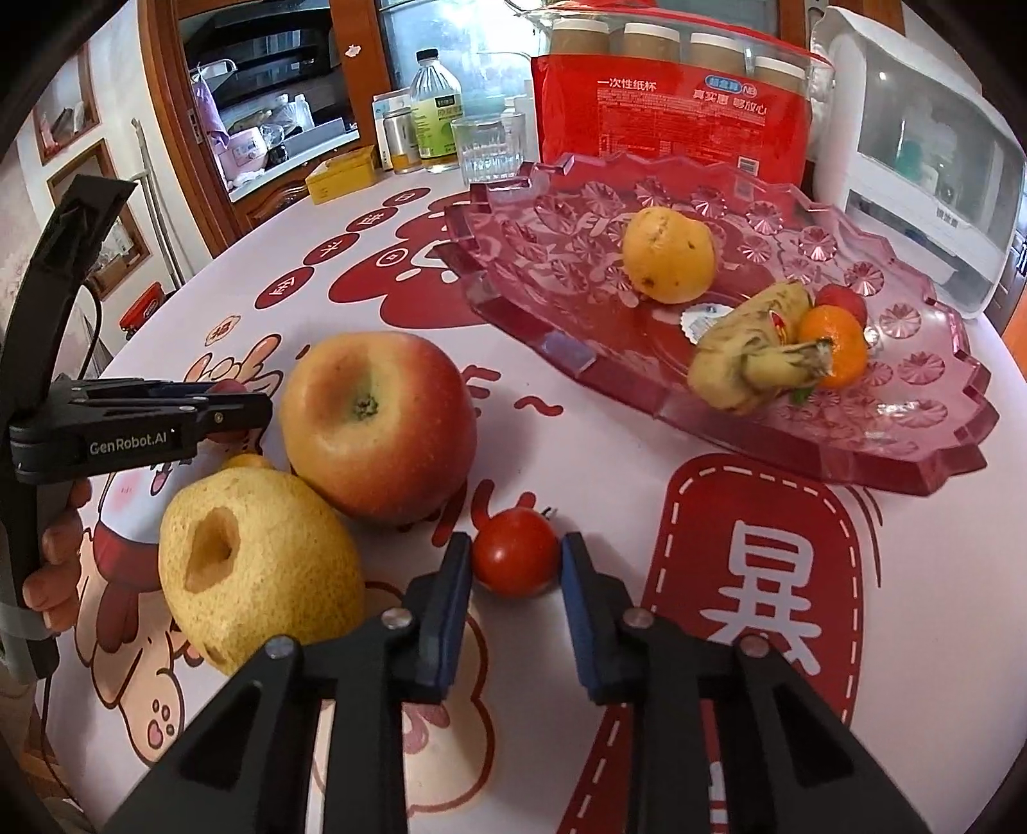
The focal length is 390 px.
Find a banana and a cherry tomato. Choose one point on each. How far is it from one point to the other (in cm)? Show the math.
Banana: pixel (751, 360), depth ≈ 9.2 cm
Cherry tomato: pixel (515, 560), depth ≈ 10.9 cm
Gap across the image ≈ 8.6 cm
Depth gap = 10.9 − 9.2 = 1.7 cm
Straight-line distance = √(gap across the image² + depth gap²) = √(8.6² + 1.7²) = 8.8 cm
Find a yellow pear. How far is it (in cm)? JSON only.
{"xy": [257, 565], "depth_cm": 7.7}
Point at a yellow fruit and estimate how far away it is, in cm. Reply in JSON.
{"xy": [668, 254], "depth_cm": 16.7}
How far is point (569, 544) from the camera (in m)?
0.11
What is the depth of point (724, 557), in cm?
12.1
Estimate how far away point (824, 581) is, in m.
0.11
